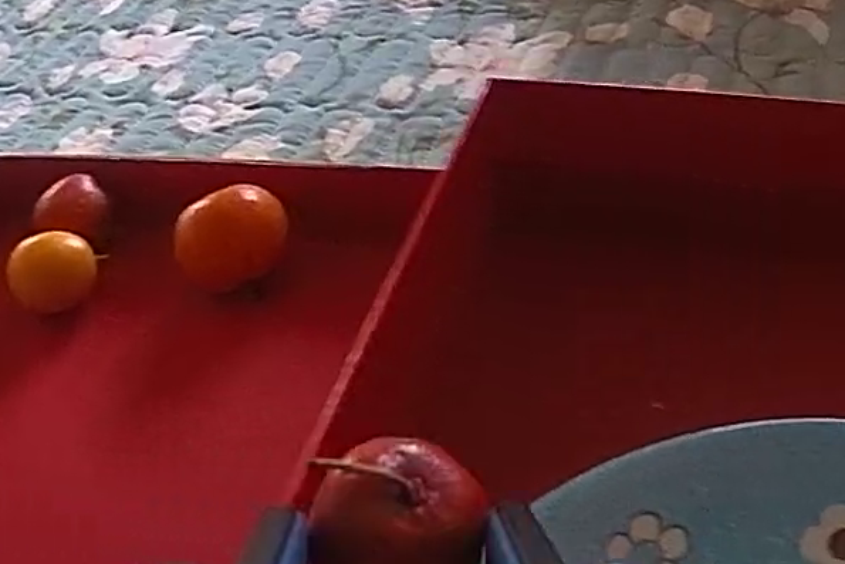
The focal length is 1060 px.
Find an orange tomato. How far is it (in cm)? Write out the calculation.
Location: (226, 236)
Opposite edges: (177, 259), (286, 214)
Size in pixels = sqrt((286 - 177)^2 + (259 - 214)^2) = 118 px
Physical size ≈ 4.2 cm
Distance = focal length * physical size / size in pixels = 1060 * 4.2 / 118 = 37.7 cm
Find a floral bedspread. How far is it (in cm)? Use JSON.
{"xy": [304, 12], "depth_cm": 56.4}
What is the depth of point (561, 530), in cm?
24.7
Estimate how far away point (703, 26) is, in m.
0.47
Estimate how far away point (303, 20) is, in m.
0.56
